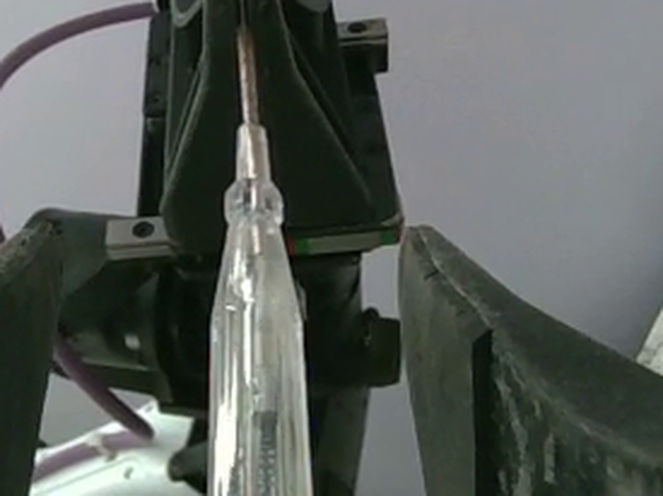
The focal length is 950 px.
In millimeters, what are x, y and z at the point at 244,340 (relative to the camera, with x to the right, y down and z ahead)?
(-13, 13, 137)

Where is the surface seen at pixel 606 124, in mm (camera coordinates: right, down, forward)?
(204, -93, 713)

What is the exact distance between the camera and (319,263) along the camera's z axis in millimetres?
279

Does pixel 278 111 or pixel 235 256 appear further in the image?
pixel 278 111

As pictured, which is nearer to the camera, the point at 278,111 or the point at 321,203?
the point at 278,111

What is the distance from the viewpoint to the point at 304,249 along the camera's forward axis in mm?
244

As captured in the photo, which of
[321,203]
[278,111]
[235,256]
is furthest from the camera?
[321,203]

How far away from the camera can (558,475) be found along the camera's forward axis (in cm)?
7.2

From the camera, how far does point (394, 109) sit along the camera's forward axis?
0.708 meters

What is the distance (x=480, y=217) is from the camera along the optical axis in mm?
739

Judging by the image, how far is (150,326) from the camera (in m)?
0.335

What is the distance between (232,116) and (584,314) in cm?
60.3

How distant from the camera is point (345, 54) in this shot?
0.299 meters

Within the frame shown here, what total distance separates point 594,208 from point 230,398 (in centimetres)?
64.1

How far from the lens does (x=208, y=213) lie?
0.231 metres

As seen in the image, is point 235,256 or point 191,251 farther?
point 191,251

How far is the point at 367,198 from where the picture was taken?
0.236 m

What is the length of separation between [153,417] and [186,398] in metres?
0.074

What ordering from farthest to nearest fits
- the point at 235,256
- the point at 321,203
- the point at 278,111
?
the point at 321,203 → the point at 278,111 → the point at 235,256

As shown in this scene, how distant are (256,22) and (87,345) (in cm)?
18.6

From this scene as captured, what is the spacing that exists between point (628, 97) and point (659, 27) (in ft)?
0.181

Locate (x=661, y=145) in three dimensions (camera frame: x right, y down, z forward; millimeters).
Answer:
(245, -77, 718)

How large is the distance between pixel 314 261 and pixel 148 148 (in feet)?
0.193
